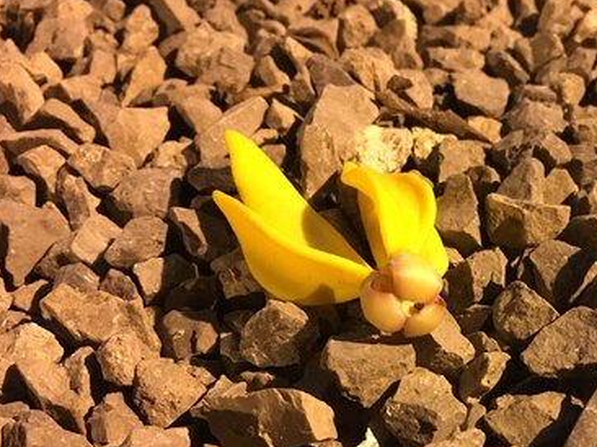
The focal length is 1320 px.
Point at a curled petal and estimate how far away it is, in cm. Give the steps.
Pixel: (291, 261)
Endpoints: (212, 198), (356, 297)
Span in the image = √((356 − 212)² + (297 − 198)²) = 175 px
True span ≈ 3.6 cm
Depth = focal length × true span / span in the image = 1320 × 3.6 / 175 = 27.2 cm
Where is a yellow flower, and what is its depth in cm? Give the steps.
Pixel: (330, 256)
Endpoints: (217, 191), (441, 286)
Span in the image = √((441 − 217)² + (286 − 191)²) = 243 px
True span ≈ 5.0 cm
Depth = focal length × true span / span in the image = 1320 × 5.0 / 243 = 27.2 cm
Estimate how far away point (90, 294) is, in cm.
28.1
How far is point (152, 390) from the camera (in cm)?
26.6
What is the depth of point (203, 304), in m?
0.287
